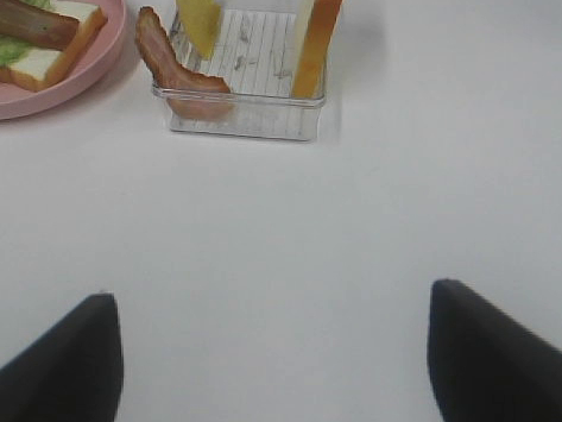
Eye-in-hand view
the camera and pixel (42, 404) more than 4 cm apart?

yes

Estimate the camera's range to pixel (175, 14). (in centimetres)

49.0 cm

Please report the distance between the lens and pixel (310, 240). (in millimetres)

414 mm

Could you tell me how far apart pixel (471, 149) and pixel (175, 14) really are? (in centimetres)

26.5 cm

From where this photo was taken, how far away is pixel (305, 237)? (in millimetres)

416 mm

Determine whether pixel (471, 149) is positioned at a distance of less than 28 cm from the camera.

no

